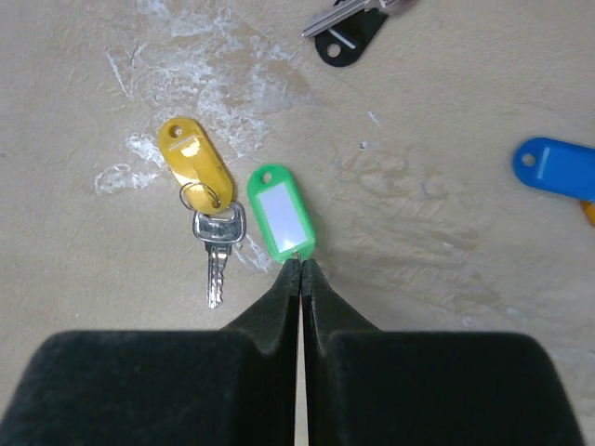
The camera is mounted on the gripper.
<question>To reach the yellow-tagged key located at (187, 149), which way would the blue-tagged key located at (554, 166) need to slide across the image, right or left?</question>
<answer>left</answer>
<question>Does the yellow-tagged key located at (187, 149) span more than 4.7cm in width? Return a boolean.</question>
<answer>false</answer>
